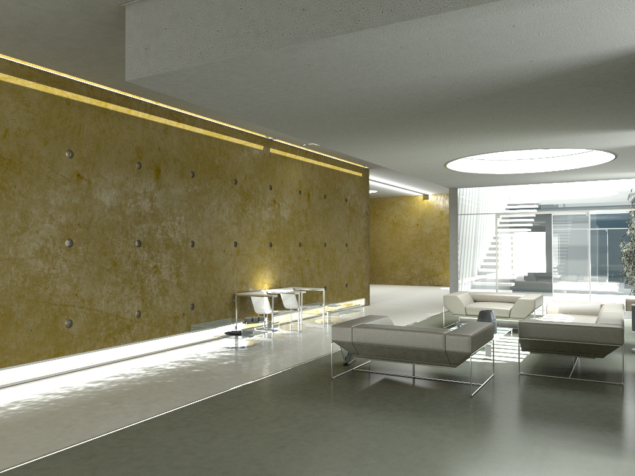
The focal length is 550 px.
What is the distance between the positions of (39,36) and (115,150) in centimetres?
193

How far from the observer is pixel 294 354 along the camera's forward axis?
7.15 meters

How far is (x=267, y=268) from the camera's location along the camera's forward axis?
9548 mm

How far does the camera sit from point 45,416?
4.56 meters

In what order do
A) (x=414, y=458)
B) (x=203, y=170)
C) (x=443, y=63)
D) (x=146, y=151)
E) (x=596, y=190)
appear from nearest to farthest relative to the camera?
(x=414, y=458) → (x=443, y=63) → (x=146, y=151) → (x=203, y=170) → (x=596, y=190)

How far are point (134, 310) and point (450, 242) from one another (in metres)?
7.43

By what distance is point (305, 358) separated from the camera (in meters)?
6.91

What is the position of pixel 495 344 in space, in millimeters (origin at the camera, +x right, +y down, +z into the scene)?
(2542, 1525, 7841)

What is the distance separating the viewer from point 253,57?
3.79 meters

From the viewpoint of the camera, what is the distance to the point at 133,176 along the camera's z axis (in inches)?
274

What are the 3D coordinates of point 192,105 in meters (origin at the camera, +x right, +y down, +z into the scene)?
(-1.67, -1.77, 7.34)

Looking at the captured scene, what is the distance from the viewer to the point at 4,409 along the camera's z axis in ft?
15.5

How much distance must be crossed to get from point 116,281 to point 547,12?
5518 millimetres

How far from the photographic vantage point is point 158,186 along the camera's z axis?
7332mm

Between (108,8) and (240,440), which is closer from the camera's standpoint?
(240,440)

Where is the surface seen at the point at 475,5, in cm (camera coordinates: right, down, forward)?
(86, -126, 298)

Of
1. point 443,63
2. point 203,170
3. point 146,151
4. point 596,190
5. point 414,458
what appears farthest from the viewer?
point 596,190

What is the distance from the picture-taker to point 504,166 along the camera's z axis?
9690 mm

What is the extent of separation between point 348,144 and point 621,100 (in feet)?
10.1

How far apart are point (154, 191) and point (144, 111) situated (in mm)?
1038

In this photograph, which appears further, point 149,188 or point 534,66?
point 149,188

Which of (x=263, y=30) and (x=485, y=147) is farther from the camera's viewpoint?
(x=485, y=147)

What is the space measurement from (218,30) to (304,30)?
0.71 metres
